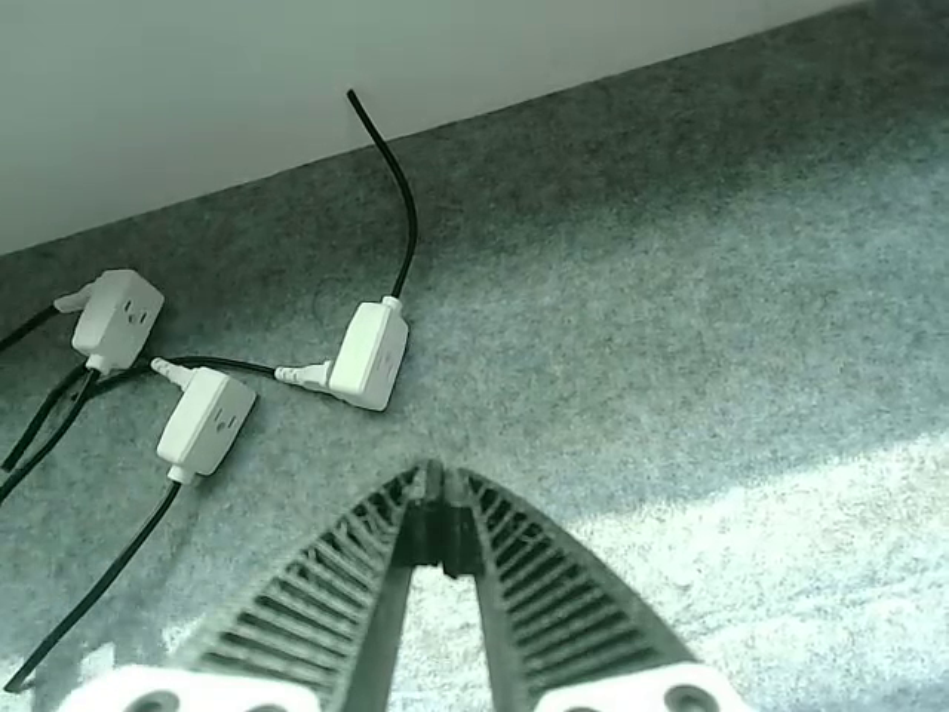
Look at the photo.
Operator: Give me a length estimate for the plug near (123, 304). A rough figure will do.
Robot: approximately 6 centimeters
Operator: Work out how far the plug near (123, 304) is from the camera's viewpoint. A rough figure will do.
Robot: approximately 36 centimeters
